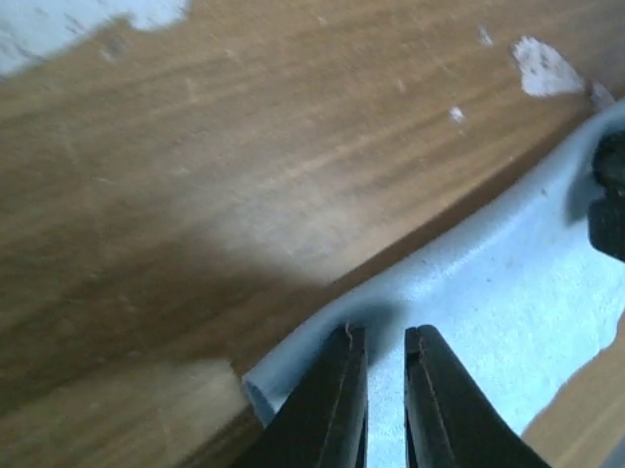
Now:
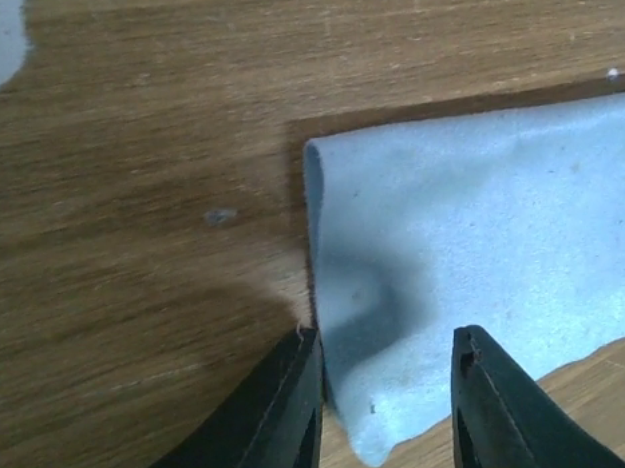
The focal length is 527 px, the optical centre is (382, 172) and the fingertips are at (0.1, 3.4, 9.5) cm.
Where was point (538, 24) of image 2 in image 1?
[356, 81]
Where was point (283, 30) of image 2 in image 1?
out of view
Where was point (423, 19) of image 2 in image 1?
[205, 108]
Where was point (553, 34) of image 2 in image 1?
[376, 87]
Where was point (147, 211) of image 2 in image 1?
out of view
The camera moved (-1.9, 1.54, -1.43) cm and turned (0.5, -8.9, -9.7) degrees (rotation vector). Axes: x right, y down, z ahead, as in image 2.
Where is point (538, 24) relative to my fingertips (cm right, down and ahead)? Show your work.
In image 1: (356, 81)
Lens distortion: small
With the camera's turn undone = (356, 81) rotated by (-0.5, 8.9, 9.7) degrees = (453, 89)
Parallax in x = 453 - 538 = -85 px
Pixels from centre = 453 - 382 = 71 px
Depth = (focal length · move right - pixels from centre · move ahead) / parallax = (527 · (-1.9) - 71 · (-1.43)) / (-85) = (-1001.3 - (-101.53)) / (-85) = -899.77 / (-85) = 10.6 cm
Right of the camera = (x - centre x) · depth / focal length = (538 - 382) · 10.6 / 527 = 3.1 cm
Down from the camera = (y - centre y) · depth / focal length = (24 - 172) · 10.6 / 527 = -3.0 cm
Offset = (right, down, depth) - fingertips = (3.1, -3.0, 10.6) - (0.1, 3.4, 9.5) = (3.0, -6.4, 1.1) cm
Between the fingers? no
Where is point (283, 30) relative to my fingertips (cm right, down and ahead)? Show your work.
In image 1: out of view, so can't triangulate
Depth ≈ 8.2 cm
Right of the camera = (x - centre x) · depth / focal length = (283 - 382) · 8.2 / 527 = -1.5 cm
Down from the camera = (y - centre y) · depth / focal length = (30 - 172) · 8.2 / 527 = -2.2 cm
Offset = (right, down, depth) - fingertips = (-1.5, -2.2, 8.2) - (0.1, 3.4, 9.5) = (-1.6, -5.6, -1.3) cm
Between the fingers? no
